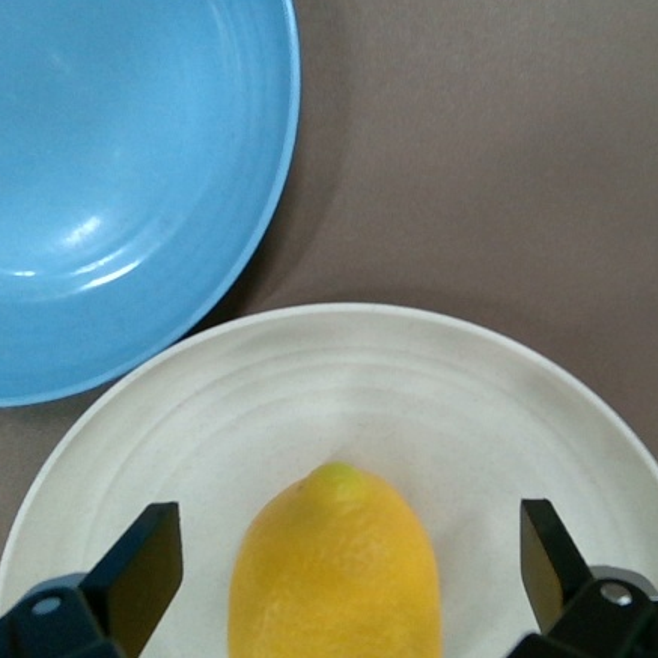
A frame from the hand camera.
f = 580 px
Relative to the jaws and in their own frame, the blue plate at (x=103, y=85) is eight centimetres left, thirteen centimetres up and four centimetres forward.
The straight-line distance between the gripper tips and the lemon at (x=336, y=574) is two centimetres.
